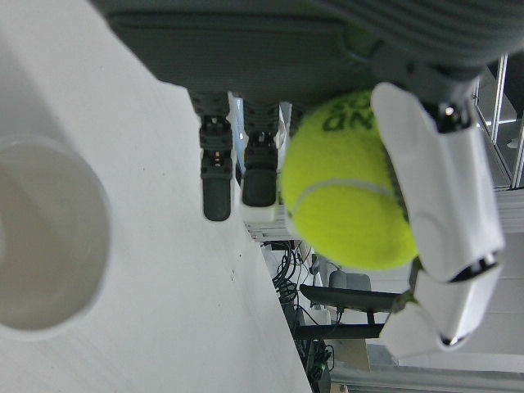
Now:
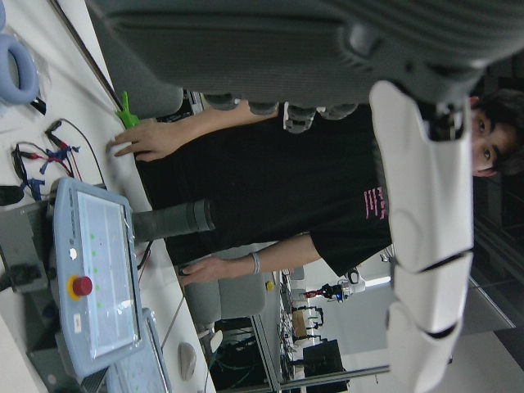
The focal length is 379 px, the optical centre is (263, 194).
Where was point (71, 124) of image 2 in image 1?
out of view
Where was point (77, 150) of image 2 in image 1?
out of view
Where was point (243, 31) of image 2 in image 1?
on the gripper
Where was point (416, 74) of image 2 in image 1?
on the gripper
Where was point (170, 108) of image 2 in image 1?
out of view
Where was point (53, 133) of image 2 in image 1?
out of view
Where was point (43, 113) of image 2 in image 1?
out of view
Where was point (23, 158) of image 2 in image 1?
out of view
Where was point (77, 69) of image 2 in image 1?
out of view
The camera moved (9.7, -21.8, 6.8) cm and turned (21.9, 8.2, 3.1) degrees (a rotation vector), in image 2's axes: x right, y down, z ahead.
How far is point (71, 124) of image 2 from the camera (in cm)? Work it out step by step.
Same point in image 1: out of view, so can't triangulate
Depth: about 80.0 cm
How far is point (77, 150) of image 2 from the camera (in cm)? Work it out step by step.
Same point in image 1: out of view, so can't triangulate
Depth: about 79.6 cm
